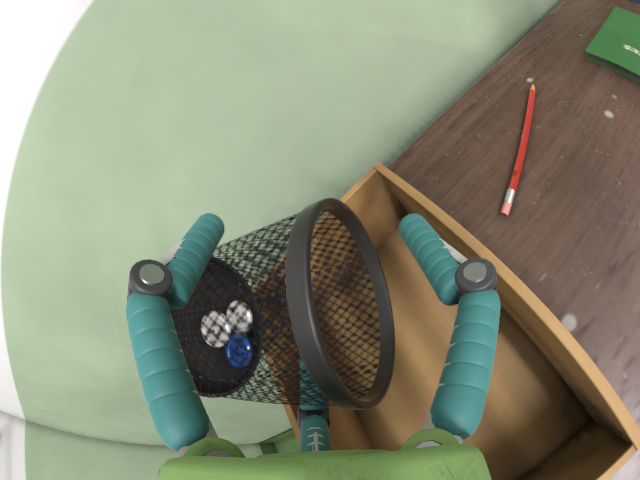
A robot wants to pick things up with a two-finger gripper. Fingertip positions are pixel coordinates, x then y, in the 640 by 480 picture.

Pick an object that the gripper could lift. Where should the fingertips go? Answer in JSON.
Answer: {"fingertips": [[510, 137], [539, 142]]}

